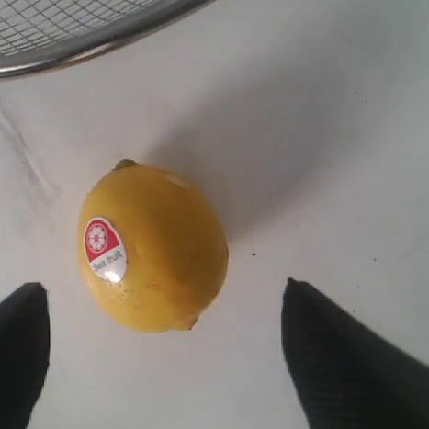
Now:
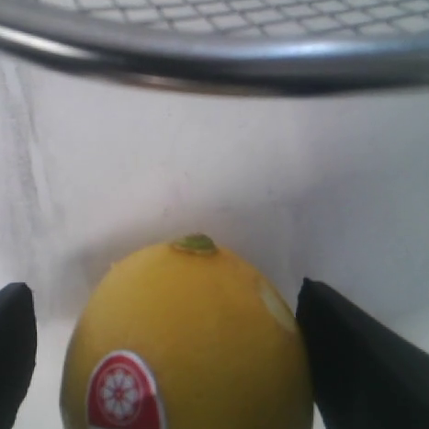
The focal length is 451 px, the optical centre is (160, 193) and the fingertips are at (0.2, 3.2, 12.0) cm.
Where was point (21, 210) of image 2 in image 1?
[33, 194]
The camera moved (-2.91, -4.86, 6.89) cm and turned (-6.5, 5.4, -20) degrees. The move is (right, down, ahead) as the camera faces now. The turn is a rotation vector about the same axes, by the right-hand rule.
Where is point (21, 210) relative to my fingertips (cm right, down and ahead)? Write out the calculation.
Match in image 1: (33, 194)
Lens distortion: small
Corrected for the turn = (33, 194) rotated by (6.5, -5.4, 20) degrees = (2, 90)
Parallax in y = 90 - 210 = -120 px
Pixels from centre = 90 - 193 = -103 px
Depth = (focal length * move down - pixels from centre * move ahead) / parallax = (451 * (-4.86) - (-103) * 6.89) / (-120) = (-2191.86 - (-709.67)) / (-120) = -1482.19 / (-120) = 12.4 cm
Right of the camera = (x - centre x) * depth / focal length = (21 - 160) * 12.4 / 451 = -3.8 cm
Down from the camera = (y - centre y) * depth / focal length = (210 - 193) * 12.4 / 451 = 0.5 cm
Offset = (right, down, depth) - fingertips = (-3.8, 0.5, 12.4) - (0.2, 3.2, 12.0) = (-4.0, -2.7, 0.4) cm
Is that point where the fingertips would close? no
